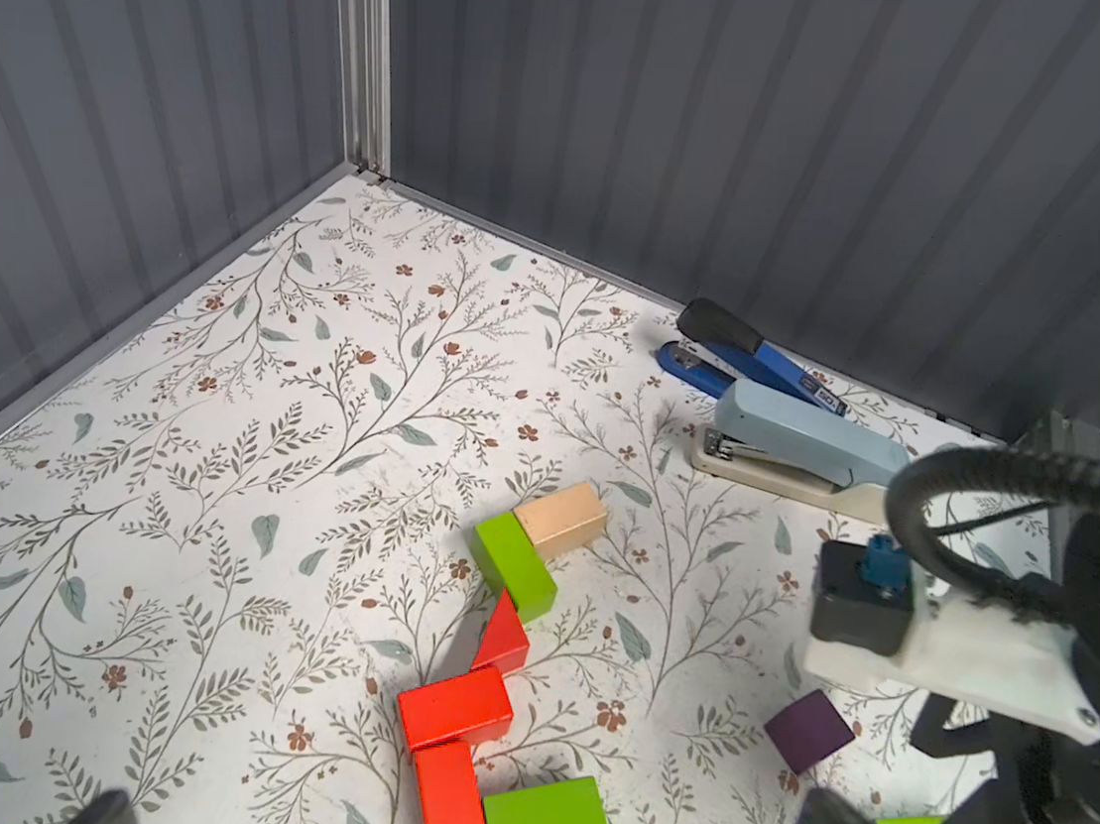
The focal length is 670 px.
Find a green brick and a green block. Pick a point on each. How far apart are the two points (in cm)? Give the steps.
Green brick: at (499, 540), depth ≈ 43.0 cm
Green block: at (546, 822), depth ≈ 33.2 cm
Gap in the image plane ≈ 11.9 cm
Depth gap = 43.0 - 33.2 = 9.8 cm
Total distance = √(gap in the image plane² + depth gap²) = √(11.9² + 9.8²) = 15.4 cm
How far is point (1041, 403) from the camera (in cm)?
59.1
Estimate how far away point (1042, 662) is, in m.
0.231
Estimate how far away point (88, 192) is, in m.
0.513
